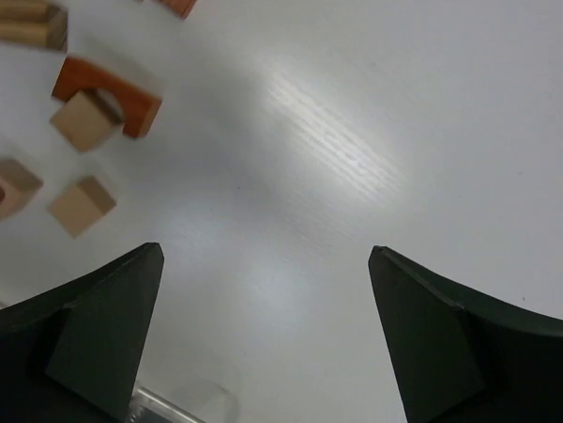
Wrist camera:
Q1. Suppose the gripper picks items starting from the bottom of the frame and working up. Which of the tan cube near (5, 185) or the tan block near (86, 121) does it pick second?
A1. the tan block

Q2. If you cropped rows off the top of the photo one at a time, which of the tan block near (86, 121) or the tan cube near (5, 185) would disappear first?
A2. the tan block

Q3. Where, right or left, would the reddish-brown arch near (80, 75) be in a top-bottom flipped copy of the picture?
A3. left

